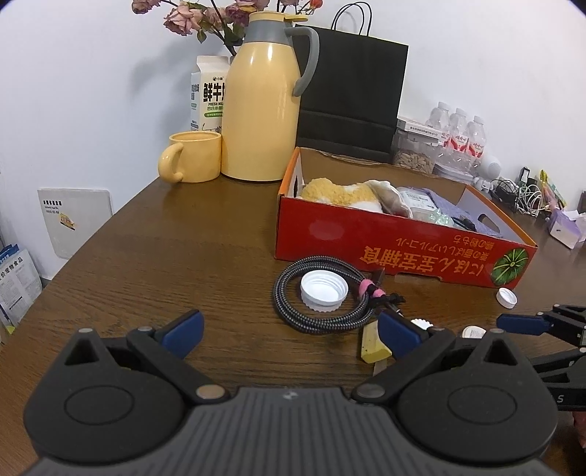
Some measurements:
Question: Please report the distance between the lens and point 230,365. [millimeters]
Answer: It's about 173 millimeters away.

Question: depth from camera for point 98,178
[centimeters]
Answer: Somewhere near 73.3 centimeters.

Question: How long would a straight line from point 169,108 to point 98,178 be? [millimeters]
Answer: Roughly 364 millimeters in a straight line.

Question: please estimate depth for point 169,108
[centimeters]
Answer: About 62.9 centimeters from the camera.

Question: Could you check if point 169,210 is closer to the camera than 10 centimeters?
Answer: nope

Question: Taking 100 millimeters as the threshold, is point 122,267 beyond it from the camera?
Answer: yep

